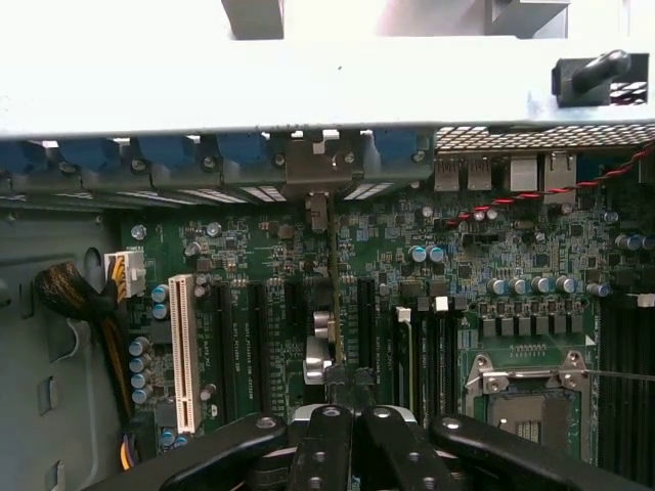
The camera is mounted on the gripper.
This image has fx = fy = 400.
**Give me the range from the camera to point (87, 344). Report lengths in cm.**
Approx. 19.9 centimeters.

**What's the depth to point (448, 46)? Report lengths in cm.**
Approx. 7.5 centimeters.

**Need to know if point (298, 76) is further from the camera than point (93, 370).**
No.

**depth of point (269, 286)
Report lengths in cm.**
Approx. 22.8 centimeters.

**Let me know the depth of point (208, 394). Report lengths in cm.**
Approx. 22.0 centimeters.

**Point (608, 395) — depth? Report lengths in cm.**
Approx. 23.6 centimeters.

